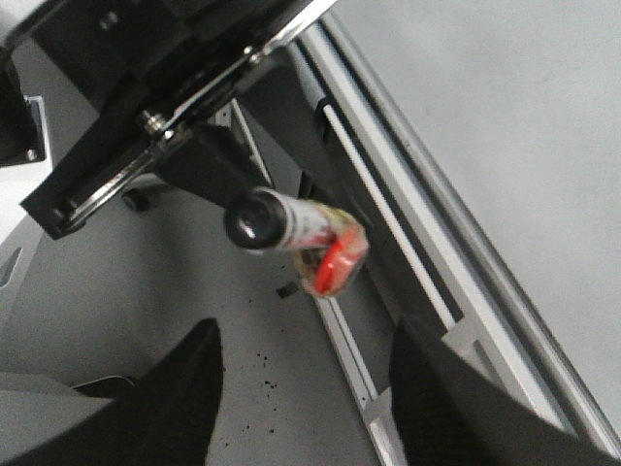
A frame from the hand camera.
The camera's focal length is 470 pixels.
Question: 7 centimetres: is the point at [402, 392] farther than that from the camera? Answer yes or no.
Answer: Yes.

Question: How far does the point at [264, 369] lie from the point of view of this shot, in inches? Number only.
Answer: 43.2

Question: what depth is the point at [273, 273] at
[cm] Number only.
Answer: 123.8

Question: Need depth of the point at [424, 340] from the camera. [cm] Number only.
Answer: 9.7

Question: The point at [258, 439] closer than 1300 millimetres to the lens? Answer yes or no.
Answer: Yes.

